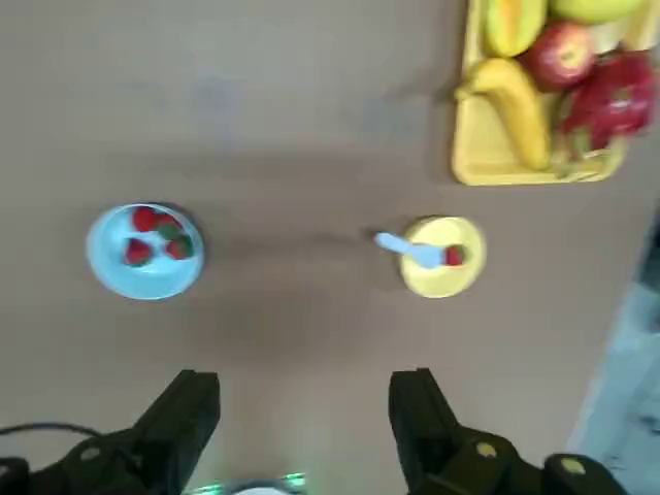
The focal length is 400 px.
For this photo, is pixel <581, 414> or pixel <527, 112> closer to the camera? pixel <527, 112>
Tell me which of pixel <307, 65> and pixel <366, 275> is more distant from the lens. pixel <366, 275>
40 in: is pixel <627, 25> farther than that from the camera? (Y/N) N
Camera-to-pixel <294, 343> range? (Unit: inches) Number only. 23.7
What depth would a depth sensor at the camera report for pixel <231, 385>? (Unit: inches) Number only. 23.8
